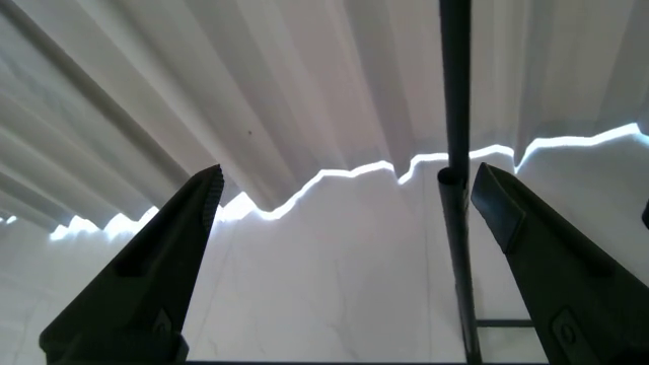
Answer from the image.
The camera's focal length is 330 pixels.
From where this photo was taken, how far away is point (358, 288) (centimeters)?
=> 107.1
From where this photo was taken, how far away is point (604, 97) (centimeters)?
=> 100.0
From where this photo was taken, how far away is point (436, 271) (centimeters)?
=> 102.6
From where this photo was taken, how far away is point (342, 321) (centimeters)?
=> 102.0
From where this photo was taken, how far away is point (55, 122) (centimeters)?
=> 100.9
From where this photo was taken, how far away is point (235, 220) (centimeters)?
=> 140.7
